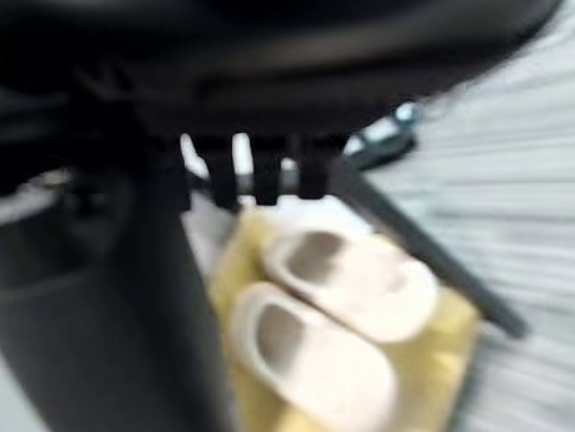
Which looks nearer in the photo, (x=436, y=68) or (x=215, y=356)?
(x=436, y=68)

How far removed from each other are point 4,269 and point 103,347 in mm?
20

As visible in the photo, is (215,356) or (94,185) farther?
(215,356)

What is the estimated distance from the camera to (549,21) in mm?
59

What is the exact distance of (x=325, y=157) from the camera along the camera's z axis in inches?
4.94

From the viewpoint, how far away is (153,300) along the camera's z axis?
0.064m

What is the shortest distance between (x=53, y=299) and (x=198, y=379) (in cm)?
3.5

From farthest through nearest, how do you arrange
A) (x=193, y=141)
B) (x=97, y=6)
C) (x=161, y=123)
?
1. (x=193, y=141)
2. (x=161, y=123)
3. (x=97, y=6)

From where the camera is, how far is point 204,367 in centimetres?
7.7

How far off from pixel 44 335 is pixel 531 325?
27.59 inches

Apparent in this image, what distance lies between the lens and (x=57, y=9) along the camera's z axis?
0.129ft

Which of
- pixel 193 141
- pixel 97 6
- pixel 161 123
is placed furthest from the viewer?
pixel 193 141

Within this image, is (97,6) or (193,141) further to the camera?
(193,141)

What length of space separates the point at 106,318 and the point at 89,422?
0.023 metres

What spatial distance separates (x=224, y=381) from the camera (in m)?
0.086

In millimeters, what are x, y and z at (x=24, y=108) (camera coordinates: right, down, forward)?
(-36, -15, 49)

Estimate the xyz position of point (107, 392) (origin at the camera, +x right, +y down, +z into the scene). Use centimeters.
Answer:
(-3.1, 3.1, 6.5)

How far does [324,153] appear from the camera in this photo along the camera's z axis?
12.3cm

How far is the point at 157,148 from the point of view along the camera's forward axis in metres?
0.065

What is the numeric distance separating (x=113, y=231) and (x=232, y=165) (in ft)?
0.245

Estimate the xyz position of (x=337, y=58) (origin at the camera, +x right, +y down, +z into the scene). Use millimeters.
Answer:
(6, -21, 50)

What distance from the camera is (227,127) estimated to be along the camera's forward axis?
6.5 centimetres
